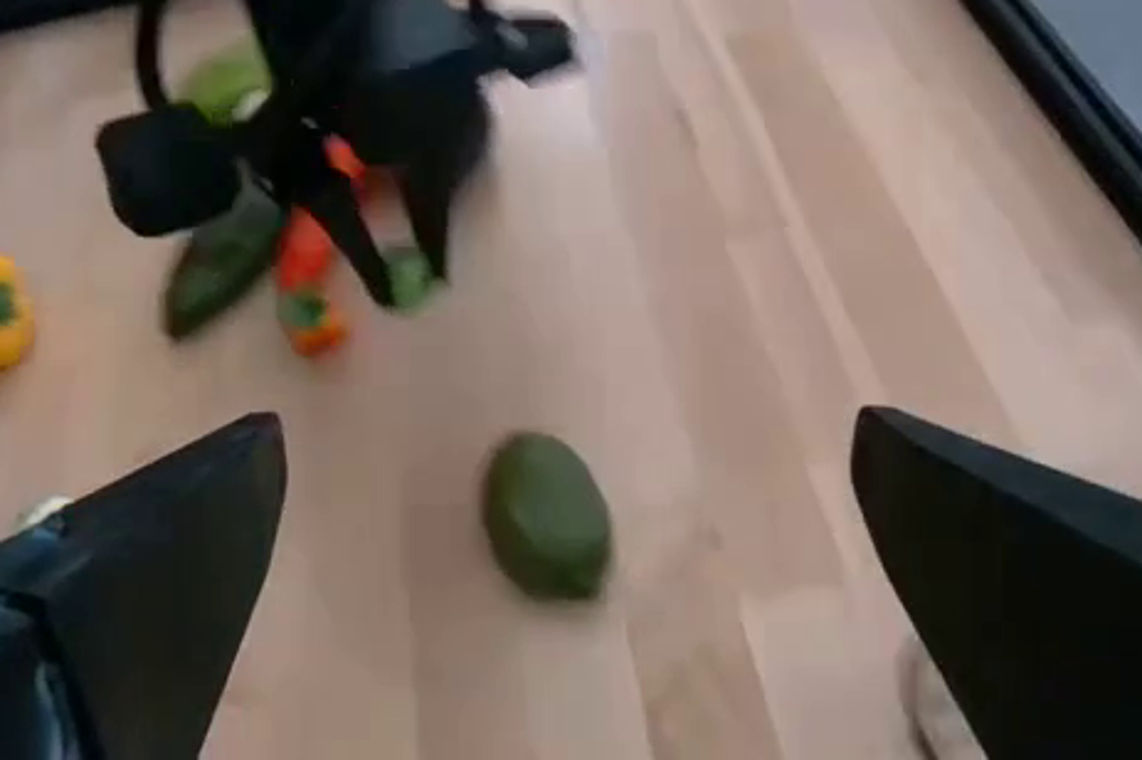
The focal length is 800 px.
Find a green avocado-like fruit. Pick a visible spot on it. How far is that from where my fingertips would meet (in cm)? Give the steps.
Where the fingertips would meet: at (560, 454), depth ≈ 10.9 cm
Green avocado-like fruit: at (546, 509), depth ≈ 32.6 cm
Ahead = object depth - fingertip depth = 32.6 - 10.9 = 21.7 cm
Right of the fingertips ≈ 1.5 cm
Down from the fingertips ≈ 6.0 cm
Total distance = √(ahead² + right² + down²) = √(21.7² + 1.5² + 6.0²) = 22.6 cm
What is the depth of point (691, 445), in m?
0.377
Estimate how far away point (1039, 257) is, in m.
0.400
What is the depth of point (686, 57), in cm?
52.0
